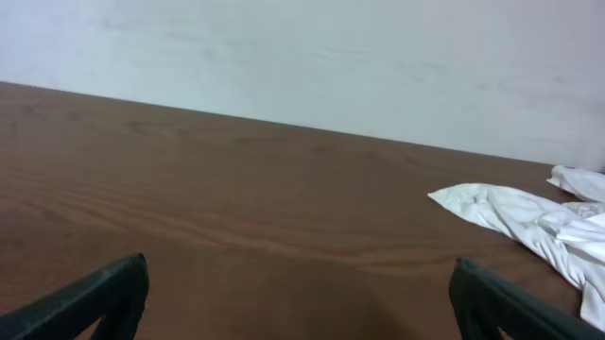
- Estimate the distance from the camera to the white garment @ (563, 236). (Unit: mm) No need to be exact. Use a full sentence.
- In camera coordinates, the white garment @ (563, 236) has a depth of 364mm.
- Give the lateral move that would center the gripper on the white garment @ (563, 236). (Unit: mm) No need to be exact. Use a full sentence.
- Compared with the fingertips, the white garment @ (563, 236) sits off to the side by 315mm right.
